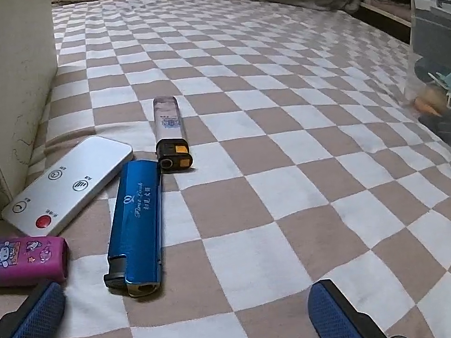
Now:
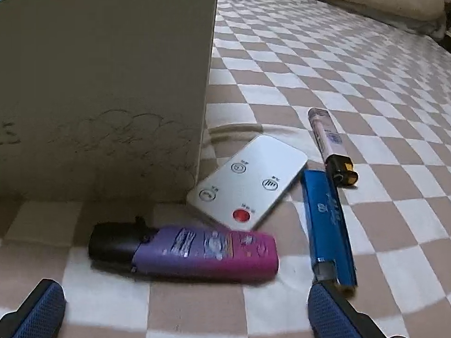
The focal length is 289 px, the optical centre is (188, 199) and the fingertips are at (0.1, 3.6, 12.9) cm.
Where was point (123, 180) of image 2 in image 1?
out of view
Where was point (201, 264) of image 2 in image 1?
out of view
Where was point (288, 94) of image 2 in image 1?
[141, 90]
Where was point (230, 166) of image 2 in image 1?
[48, 175]
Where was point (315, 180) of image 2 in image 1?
[131, 171]
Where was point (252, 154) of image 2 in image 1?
[73, 158]
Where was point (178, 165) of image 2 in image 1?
out of view
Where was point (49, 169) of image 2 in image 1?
out of view
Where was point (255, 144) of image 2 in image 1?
[80, 147]
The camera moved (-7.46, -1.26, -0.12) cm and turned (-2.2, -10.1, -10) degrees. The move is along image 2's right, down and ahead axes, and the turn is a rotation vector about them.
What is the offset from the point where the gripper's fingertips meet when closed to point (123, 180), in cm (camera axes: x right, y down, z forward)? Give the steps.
Match in image 1: out of view, so can't triangulate
Depth ≈ 14.6 cm
Right of the camera = (x - centre x) · depth / focal length = (123 - 188) · 14.6 / 289 = -3.3 cm
Down from the camera = (y - centre y) · depth / focal length = (180 - 199) · 14.6 / 289 = -1.0 cm
Offset = (right, down, depth) - fingertips = (-3.3, -1.0, 14.6) - (0.1, 3.6, 12.9) = (-3.4, -4.6, 1.7) cm
Between the fingers? no
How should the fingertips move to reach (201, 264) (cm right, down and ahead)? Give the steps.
Match in image 1: out of view, so can't triangulate
Depth ≈ 11.6 cm
Right of the camera = (x - centre x) · depth / focal length = (201 - 188) · 11.6 / 289 = 0.5 cm
Down from the camera = (y - centre y) · depth / focal length = (264 - 199) · 11.6 / 289 = 2.6 cm
Offset = (right, down, depth) - fingertips = (0.5, 2.6, 11.6) - (0.1, 3.6, 12.9) = (0.4, -1.0, -1.3) cm
Between the fingers? maybe
